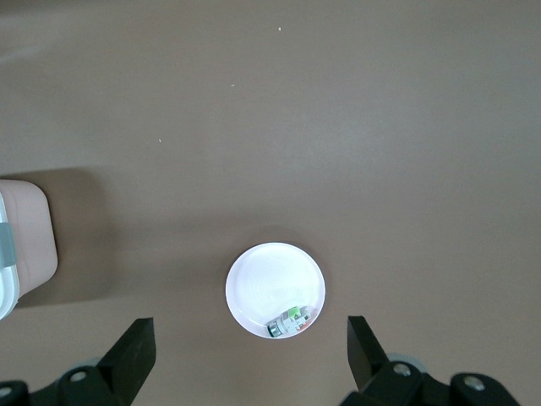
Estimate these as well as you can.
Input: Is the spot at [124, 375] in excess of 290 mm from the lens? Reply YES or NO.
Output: NO
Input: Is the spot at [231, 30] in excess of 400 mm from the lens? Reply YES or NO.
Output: YES
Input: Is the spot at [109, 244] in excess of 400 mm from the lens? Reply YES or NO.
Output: YES
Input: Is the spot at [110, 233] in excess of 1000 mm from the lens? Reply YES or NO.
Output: NO
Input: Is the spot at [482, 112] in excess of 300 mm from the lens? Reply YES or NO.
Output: YES
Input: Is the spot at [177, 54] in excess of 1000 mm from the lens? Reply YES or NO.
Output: NO
